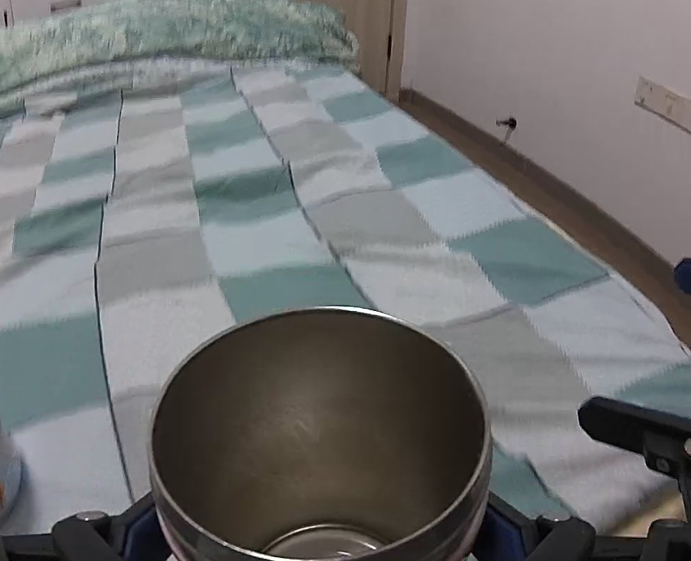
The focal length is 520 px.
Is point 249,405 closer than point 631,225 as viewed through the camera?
Yes

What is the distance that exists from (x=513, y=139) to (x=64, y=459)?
1.863m

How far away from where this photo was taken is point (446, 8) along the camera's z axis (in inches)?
77.68

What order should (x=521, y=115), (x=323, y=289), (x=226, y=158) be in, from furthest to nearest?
(x=521, y=115)
(x=226, y=158)
(x=323, y=289)

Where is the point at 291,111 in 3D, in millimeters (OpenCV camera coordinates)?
(-74, -242, 714)

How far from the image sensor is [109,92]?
81.4 centimetres

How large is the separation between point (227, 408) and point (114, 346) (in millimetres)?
239

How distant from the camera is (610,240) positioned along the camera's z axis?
4.804 feet

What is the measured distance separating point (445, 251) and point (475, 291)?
0.179 ft

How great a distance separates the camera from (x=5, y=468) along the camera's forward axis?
0.223m

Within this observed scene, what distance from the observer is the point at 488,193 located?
1.680 feet

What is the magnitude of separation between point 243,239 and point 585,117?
140.6 centimetres

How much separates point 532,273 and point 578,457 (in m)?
0.180

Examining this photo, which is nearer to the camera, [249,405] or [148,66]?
[249,405]

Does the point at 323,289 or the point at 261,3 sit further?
the point at 261,3

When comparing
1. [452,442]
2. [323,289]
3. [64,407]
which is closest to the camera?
[452,442]

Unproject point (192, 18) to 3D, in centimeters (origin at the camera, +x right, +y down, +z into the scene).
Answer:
(-28.9, -52.4, 90.5)

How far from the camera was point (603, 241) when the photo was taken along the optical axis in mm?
1469

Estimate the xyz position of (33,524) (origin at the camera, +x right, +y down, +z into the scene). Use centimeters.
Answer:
(-17.0, 12.6, 22.5)

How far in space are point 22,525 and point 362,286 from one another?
292mm

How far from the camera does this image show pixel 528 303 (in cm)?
38.1

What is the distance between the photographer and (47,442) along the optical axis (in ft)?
0.883

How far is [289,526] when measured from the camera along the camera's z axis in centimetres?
15.7
